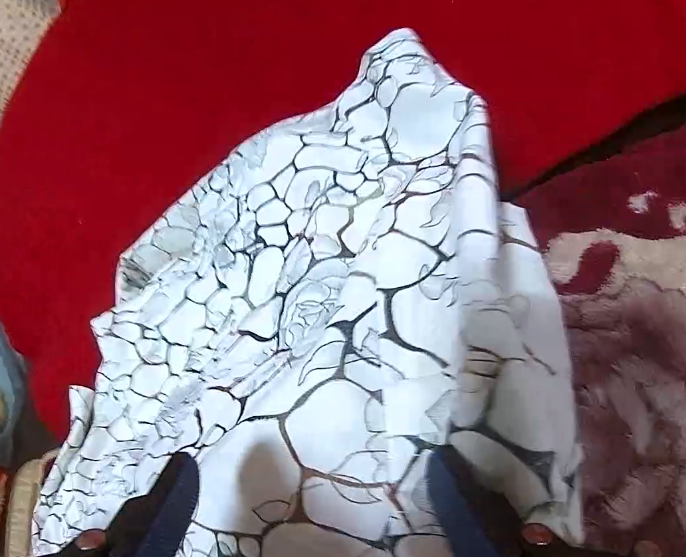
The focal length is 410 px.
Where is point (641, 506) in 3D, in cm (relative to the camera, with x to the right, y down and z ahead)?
(9.8, 6.6, 8.8)

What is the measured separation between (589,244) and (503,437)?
122 mm

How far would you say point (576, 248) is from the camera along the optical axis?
174mm

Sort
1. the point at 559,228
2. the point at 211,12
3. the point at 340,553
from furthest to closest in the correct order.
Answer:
the point at 211,12
the point at 559,228
the point at 340,553

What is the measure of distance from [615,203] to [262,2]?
300 mm

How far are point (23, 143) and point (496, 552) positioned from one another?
693 mm

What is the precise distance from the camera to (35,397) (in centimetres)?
60.7

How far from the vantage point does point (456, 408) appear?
0.103 metres

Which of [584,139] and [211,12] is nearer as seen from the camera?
[584,139]

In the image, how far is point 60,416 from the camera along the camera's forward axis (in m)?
0.549

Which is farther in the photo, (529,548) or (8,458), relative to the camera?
(8,458)

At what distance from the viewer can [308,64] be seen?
27.9 cm

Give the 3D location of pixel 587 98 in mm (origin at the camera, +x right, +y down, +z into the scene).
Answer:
(148, -115, 199)

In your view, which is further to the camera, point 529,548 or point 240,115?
point 240,115

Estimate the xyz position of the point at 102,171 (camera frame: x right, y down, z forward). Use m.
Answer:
(-0.272, -0.135, 0.402)

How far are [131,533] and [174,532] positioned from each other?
1.8 cm

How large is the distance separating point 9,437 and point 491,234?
3.491 feet

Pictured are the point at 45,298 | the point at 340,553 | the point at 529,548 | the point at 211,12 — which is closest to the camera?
the point at 529,548

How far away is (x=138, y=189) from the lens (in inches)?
14.88

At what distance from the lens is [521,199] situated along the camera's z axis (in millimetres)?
221

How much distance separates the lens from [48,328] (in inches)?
20.90

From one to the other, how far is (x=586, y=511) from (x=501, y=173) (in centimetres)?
19.3

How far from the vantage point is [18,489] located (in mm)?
563
